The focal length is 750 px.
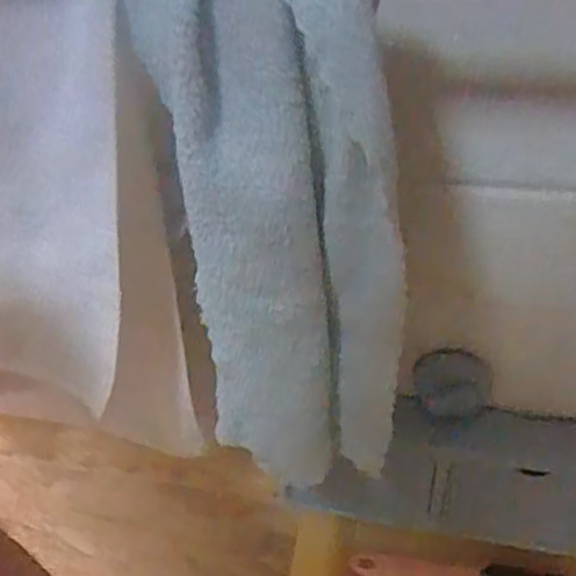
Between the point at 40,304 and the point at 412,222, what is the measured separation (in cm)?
24.7

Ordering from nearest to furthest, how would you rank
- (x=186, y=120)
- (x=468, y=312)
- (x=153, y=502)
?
(x=186, y=120)
(x=468, y=312)
(x=153, y=502)

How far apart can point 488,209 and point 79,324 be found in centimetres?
27.0

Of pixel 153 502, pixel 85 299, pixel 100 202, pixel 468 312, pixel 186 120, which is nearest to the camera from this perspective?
pixel 186 120

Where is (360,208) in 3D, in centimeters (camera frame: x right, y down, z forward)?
(3.7, -4.1, 38.6)

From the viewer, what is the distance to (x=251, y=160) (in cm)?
37.7

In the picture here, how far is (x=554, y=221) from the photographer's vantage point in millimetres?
469

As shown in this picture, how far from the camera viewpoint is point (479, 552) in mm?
615

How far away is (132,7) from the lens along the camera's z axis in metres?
0.36

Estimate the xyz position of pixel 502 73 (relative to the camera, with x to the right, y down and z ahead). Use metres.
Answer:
(0.121, -0.121, 0.427)

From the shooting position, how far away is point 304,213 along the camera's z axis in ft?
1.30

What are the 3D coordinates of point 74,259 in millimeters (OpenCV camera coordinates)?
(-130, -17, 452)

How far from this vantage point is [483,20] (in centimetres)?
37.0

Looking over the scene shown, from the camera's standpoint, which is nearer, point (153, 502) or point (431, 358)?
point (431, 358)

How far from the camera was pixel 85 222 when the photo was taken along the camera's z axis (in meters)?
0.43

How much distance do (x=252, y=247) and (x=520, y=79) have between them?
7.08 inches

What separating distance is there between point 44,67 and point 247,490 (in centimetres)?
47.3

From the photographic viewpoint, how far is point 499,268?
50.4cm

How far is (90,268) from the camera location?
45.3cm

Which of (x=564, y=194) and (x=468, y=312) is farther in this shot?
(x=468, y=312)

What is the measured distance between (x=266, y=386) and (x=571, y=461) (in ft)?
0.77

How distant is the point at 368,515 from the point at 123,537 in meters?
0.33

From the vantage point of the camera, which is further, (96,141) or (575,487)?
(575,487)
